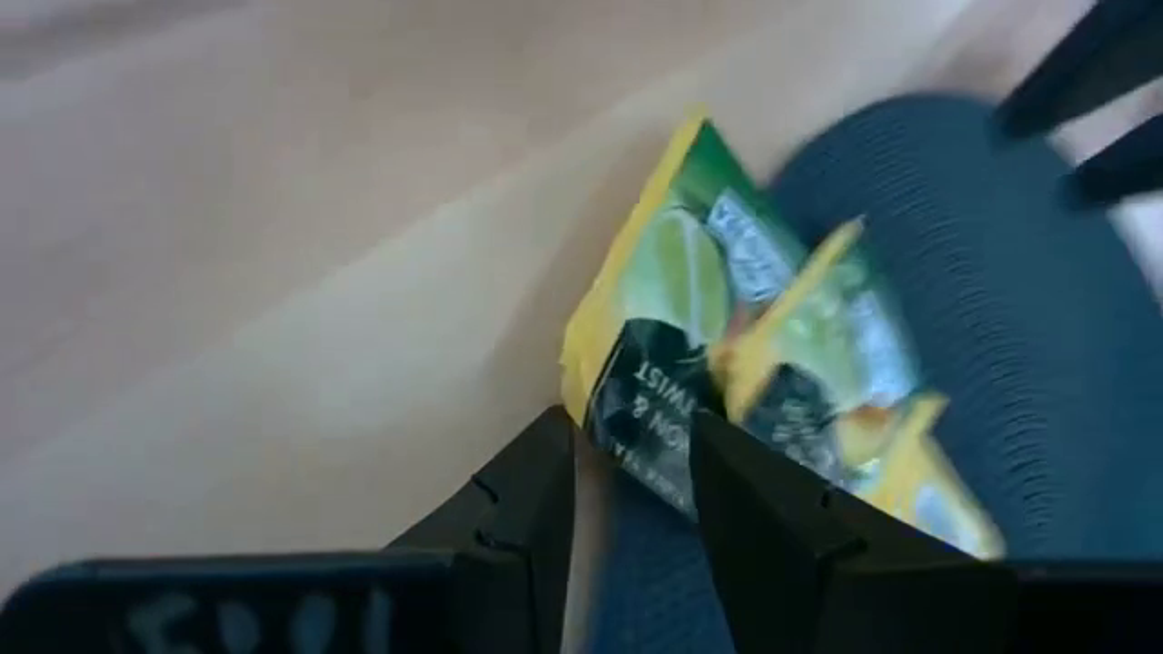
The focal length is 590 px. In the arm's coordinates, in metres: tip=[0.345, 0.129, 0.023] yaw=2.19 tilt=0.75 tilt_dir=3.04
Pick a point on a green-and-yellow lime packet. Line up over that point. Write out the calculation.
Green-and-yellow lime packet: pixel (671, 313)
Spot straight below the gripper: (640, 434)
Gap right in the picture: about 0.007 m
Gap up in the picture: about 0.023 m
Picture right, in the arm's axes = (cos(yaw), sin(yaw)) = (cos(2.19), sin(2.19)) = (-0.580, 0.814)
Picture up, in the arm's axes = (-sin(yaw), cos(yaw)) = (-0.814, -0.580)
Move = gap right * picture right + gap up * picture up = 0.007 * (-0.580, 0.814) + 0.023 * (-0.814, -0.580) = (-0.023, -0.008) m
Target = tip + move = (0.345, 0.129) + (-0.023, -0.008) = (0.322, 0.121) m
Length of the move = sqrt((-0.023)^2 + (-0.008)^2) = 0.024 m
Lined up already (within 0.02 m)? 0.024 >= 0.02, so no
